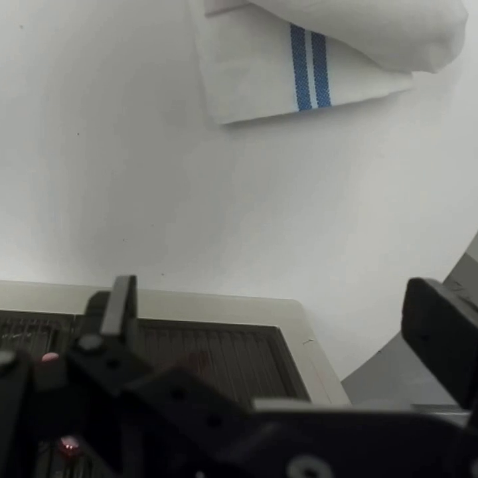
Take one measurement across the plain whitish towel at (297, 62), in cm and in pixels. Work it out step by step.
Actual size ≈ 17.3 cm
Edge pixels: (199, 62), (449, 62)
Apparent size = 449 − 199 = 250 px
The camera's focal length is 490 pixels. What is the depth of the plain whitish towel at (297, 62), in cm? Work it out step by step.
Distance from the camera = focal length × actual size / apparent size = 490 × 17.3 / 250 = 33.9 cm
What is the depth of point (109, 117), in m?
0.410
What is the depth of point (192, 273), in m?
0.489
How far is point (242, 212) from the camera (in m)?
0.461
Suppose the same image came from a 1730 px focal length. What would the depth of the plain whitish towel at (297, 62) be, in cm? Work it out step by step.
Distance from the camera = focal length × actual size / apparent size = 1730 × 17.3 / 250 = 119.7 cm
